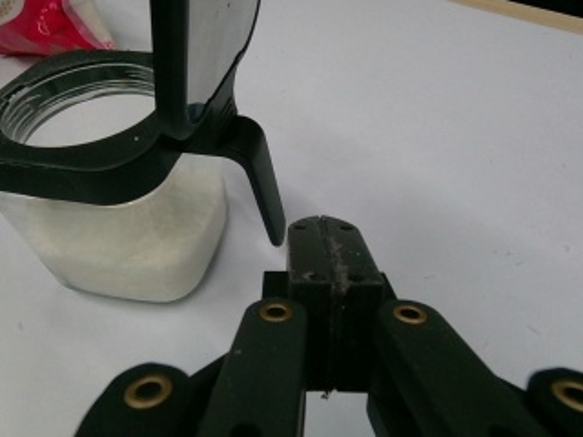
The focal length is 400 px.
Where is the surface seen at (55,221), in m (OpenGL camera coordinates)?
(-0.082, -0.001, -0.136)

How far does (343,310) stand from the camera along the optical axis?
7.7 cm

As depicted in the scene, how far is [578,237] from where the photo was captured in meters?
0.193

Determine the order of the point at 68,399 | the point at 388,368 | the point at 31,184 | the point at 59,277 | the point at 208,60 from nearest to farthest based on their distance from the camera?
the point at 388,368 < the point at 208,60 < the point at 31,184 < the point at 68,399 < the point at 59,277

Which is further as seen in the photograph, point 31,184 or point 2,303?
point 2,303

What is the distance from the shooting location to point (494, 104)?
27.0 centimetres

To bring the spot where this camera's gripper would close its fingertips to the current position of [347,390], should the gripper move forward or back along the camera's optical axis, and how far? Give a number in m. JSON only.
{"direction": "back", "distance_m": 0.033}

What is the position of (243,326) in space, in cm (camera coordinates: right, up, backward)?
(-0.8, -1.9, -6.8)

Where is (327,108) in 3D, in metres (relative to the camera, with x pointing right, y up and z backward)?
(0.024, 0.076, -0.272)

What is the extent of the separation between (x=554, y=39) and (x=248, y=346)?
38.7 cm

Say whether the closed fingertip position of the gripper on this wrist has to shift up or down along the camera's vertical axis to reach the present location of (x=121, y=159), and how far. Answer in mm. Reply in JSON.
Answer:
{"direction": "up", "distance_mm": 24}

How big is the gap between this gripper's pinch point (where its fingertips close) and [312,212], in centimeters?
9.7

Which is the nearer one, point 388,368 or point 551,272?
point 388,368

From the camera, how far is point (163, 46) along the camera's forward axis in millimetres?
77

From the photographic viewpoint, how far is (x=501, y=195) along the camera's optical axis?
0.213 meters

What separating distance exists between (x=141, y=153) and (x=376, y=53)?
265 mm

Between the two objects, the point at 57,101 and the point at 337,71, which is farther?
the point at 337,71

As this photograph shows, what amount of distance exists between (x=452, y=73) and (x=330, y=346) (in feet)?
0.920

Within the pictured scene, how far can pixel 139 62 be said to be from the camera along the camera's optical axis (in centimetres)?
15.3

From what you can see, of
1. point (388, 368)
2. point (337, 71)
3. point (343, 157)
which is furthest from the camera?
point (337, 71)

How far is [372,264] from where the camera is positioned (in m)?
0.085

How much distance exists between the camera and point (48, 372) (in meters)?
0.154

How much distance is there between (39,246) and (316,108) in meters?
0.190

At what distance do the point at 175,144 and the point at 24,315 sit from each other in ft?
0.374

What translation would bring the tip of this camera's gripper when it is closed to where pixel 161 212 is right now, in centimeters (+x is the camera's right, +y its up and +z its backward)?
(-5.4, 0.9, -3.3)

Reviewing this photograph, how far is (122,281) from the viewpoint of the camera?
15.8 cm

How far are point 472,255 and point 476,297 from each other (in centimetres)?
2.3
